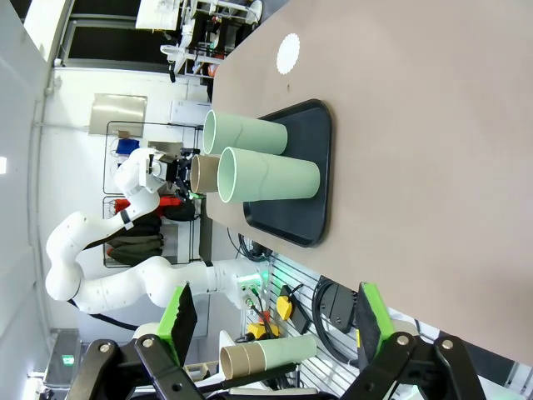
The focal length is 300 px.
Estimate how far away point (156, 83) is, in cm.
392.5
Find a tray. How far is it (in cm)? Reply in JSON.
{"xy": [296, 221], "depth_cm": 57.5}
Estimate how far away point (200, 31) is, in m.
2.75
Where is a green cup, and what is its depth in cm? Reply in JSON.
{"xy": [251, 175], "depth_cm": 44.1}
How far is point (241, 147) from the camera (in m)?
0.58
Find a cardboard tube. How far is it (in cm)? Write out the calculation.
Location: (204, 167)
Endpoints: (204, 193), (205, 156)
Size in the image = sqrt((205 - 204)**2 + (193 - 156)**2) = 37 px
Actual size ~ 8.0 cm
Depth = focal length * actual size / size in the image = 300 * 8.0 / 37 = 64.9 cm
